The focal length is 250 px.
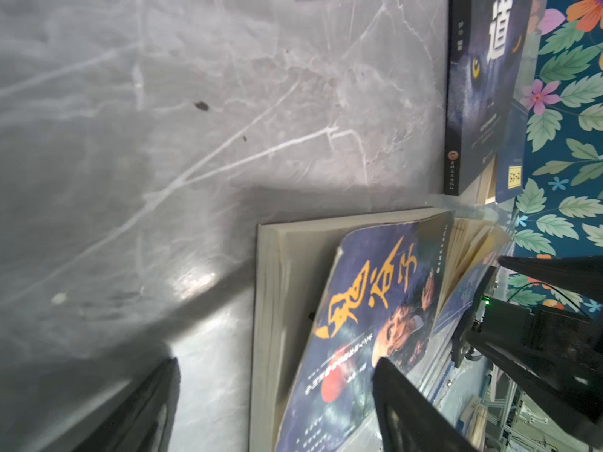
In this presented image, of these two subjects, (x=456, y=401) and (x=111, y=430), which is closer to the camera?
(x=111, y=430)

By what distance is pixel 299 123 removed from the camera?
11.7 centimetres

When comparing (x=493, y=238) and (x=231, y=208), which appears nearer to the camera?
(x=231, y=208)

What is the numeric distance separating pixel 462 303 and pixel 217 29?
0.43 m

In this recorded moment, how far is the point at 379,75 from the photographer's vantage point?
6.15 inches

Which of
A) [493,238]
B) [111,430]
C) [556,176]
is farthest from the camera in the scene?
[556,176]

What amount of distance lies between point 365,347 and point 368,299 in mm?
33

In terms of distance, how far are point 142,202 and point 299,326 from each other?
0.257 ft

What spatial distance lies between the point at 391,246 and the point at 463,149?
15.6 cm

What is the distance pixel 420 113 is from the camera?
203mm

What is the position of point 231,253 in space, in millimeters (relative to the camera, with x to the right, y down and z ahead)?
(-29, 11, 103)

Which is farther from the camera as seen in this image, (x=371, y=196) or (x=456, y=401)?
(x=456, y=401)

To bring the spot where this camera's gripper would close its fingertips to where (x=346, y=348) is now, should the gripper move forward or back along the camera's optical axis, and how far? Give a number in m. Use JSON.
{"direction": "forward", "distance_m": 0.045}

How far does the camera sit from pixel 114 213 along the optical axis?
71 mm

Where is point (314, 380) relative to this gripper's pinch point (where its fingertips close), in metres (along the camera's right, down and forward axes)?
(0.016, 0.017, 0.028)

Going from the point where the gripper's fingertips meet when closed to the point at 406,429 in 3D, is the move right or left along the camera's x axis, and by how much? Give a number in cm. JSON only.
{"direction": "right", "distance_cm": 3.9}

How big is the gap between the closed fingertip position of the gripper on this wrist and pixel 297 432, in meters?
0.05

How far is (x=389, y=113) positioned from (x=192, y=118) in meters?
0.13

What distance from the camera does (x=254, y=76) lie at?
0.10m

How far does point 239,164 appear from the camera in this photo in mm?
98

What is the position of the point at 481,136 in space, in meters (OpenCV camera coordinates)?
(0.180, -0.085, 0.275)

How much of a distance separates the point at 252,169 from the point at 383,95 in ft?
0.35

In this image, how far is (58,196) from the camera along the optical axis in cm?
6.1

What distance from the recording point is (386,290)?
161 millimetres

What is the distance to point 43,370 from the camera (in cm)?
6.4

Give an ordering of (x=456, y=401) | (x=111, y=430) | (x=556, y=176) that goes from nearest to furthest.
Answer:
(x=111, y=430) → (x=456, y=401) → (x=556, y=176)

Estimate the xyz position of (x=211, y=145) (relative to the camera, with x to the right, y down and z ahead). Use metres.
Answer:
(-0.033, -0.027, 0.089)
